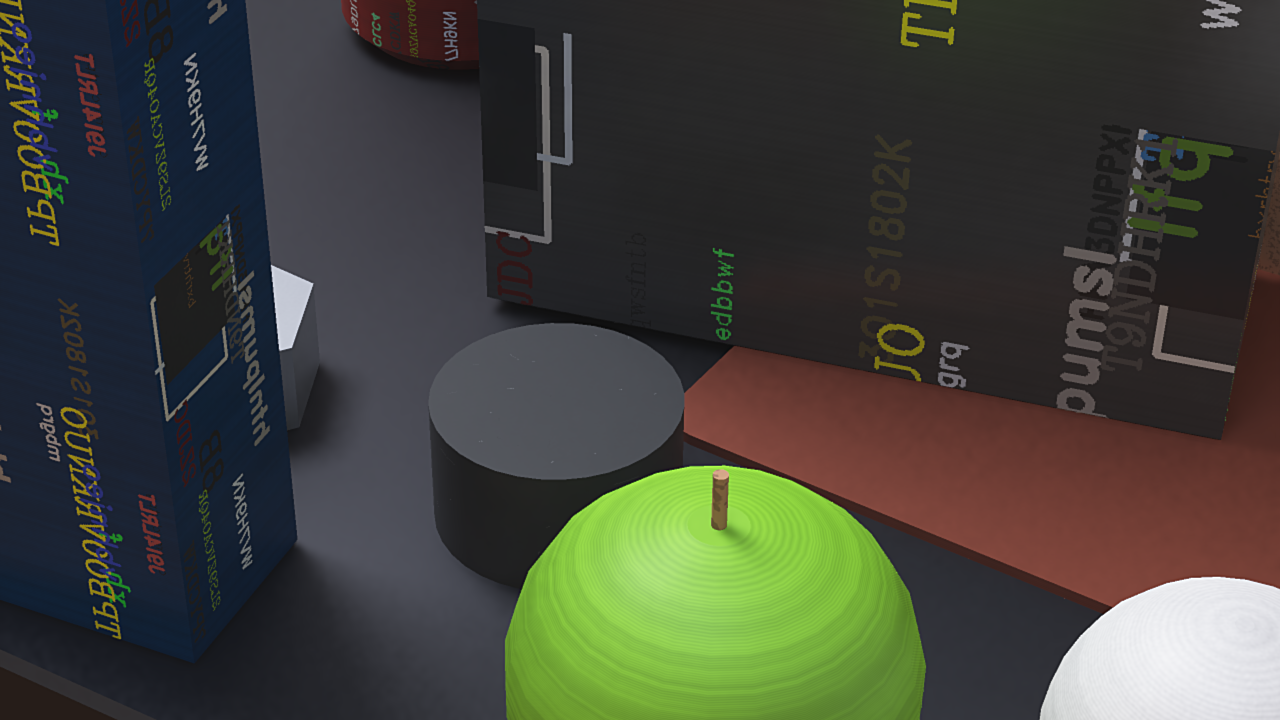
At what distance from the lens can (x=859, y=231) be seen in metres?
0.500

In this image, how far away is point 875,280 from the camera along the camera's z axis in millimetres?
505

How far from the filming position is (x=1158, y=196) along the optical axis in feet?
1.556

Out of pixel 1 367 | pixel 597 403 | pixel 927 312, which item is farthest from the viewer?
pixel 927 312

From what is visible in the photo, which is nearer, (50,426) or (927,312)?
(50,426)

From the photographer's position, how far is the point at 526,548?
1.518ft

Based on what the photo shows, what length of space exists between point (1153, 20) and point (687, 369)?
4.99 inches

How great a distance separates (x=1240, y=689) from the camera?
1.220 ft

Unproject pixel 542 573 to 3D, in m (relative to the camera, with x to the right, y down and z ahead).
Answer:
(-0.015, 0.034, 0.396)

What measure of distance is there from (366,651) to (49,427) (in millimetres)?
71

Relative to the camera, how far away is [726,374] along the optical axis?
20.44 inches

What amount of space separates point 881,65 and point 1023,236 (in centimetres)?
4.5

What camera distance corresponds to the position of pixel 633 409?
469mm

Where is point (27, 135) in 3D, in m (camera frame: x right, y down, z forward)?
(-0.096, -0.035, 0.393)

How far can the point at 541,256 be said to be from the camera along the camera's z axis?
20.80 inches

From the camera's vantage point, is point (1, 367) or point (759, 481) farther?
point (1, 367)
